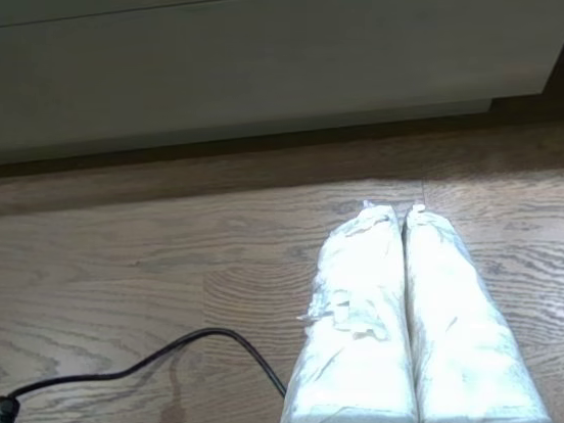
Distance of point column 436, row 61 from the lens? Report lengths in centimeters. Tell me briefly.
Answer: 71.8 centimetres or so.
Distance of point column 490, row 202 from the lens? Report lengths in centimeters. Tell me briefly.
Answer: 86.4 centimetres or so.
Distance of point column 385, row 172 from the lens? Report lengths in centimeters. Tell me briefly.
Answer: 90.3 centimetres or so.
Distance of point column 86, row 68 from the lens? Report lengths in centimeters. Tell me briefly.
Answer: 71.1 centimetres or so.
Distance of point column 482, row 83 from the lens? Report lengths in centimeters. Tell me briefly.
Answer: 76.8 centimetres or so.
